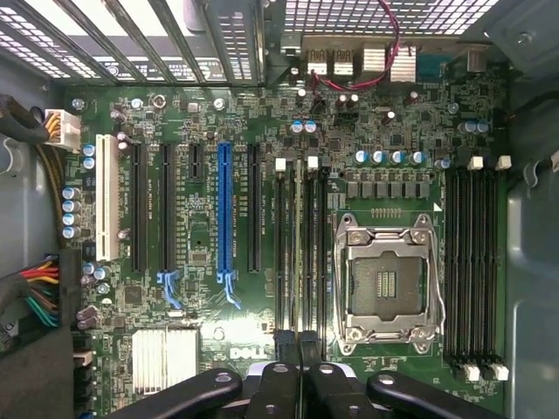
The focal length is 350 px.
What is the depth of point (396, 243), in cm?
24.3
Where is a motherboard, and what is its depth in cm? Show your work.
Position in the image: (241, 216)
Edges: (68, 244), (505, 238)
Apparent span = √((505 − 68)² + (244 − 238)²) = 437 px
True span ≈ 31.7 cm
Distance from the camera = focal length × true span ÷ apparent span = 350 × 31.7 ÷ 437 = 25.4 cm
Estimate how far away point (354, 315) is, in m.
0.24
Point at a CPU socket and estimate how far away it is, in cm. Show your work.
Position in the image: (387, 288)
Edges: (387, 227), (390, 342)
Apparent span = √((390 − 387)² + (342 − 227)²) = 115 px
True span ≈ 8.3 cm
Distance from the camera = focal length × true span ÷ apparent span = 350 × 8.3 ÷ 115 = 25.3 cm
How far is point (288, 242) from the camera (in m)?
0.25
